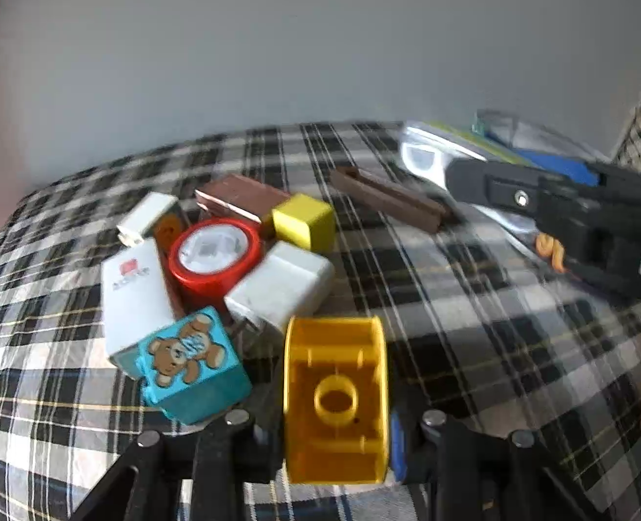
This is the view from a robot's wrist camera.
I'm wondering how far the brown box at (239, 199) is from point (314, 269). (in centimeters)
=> 9.0cm.
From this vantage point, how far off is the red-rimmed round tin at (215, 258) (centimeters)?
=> 15.4cm.
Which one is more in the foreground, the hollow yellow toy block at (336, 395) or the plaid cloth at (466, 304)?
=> The hollow yellow toy block.
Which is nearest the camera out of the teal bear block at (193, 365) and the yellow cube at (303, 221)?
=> The teal bear block.
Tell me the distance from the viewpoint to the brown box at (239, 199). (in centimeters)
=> 20.4cm.
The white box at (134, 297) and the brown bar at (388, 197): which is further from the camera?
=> The brown bar.
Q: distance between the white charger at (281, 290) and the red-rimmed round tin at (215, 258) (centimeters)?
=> 4.2cm.
